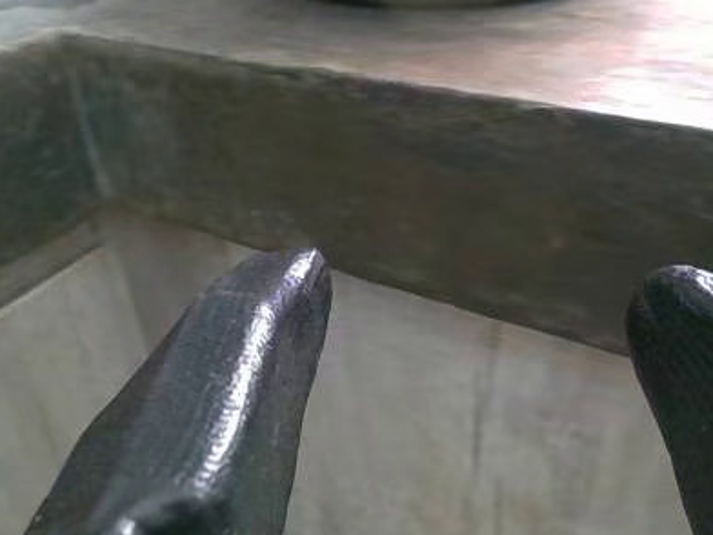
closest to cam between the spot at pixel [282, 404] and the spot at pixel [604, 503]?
spot at pixel [282, 404]

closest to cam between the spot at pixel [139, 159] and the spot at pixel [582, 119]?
spot at pixel [582, 119]

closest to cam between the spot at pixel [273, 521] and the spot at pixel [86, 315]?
spot at pixel [273, 521]

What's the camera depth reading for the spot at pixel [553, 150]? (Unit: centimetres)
19.5

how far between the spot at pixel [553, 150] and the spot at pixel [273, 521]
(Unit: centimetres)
14.5

